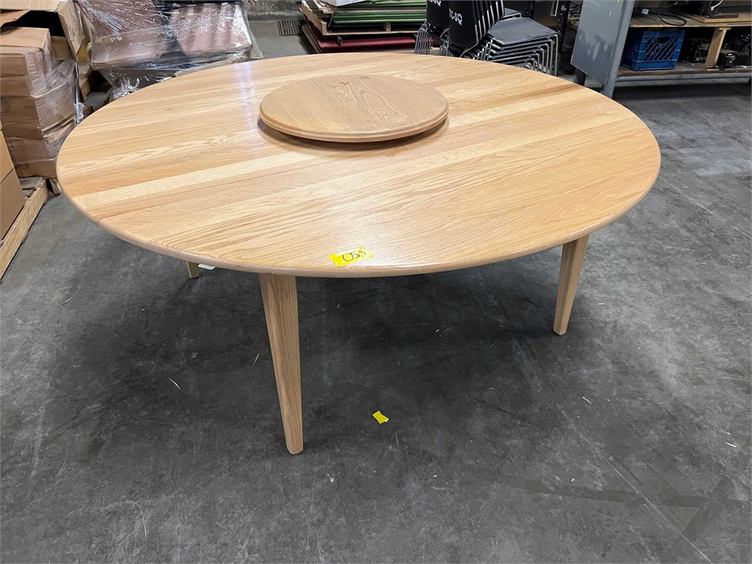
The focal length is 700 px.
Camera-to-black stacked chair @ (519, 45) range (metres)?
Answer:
Around 3.69 m
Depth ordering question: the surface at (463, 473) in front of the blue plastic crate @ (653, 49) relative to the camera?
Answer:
Yes
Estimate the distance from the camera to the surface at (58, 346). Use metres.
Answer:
Around 2.70 m
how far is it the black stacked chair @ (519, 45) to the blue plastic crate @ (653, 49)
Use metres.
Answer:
Around 1.71 m
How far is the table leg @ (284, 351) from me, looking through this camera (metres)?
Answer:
Around 2.15 m
